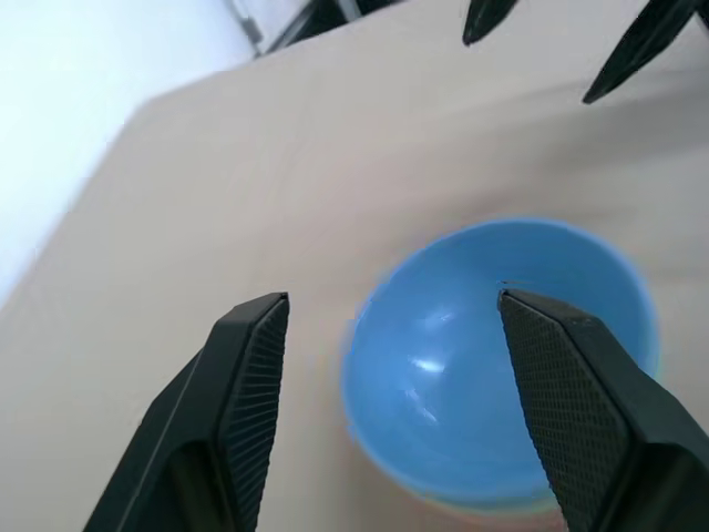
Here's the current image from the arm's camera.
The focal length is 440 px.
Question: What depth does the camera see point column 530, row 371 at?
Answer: 3.4 inches.

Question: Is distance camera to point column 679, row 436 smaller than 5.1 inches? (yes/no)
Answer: Yes

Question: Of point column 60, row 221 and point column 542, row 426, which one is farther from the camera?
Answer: The farther one is point column 60, row 221.

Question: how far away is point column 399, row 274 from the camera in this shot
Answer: Somewhere near 9.8 inches.

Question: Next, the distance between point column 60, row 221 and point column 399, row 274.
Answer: They're about 26.0 inches apart.

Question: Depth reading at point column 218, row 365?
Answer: 2.7 inches.

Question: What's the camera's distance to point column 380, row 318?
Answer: 9.6 inches or so.

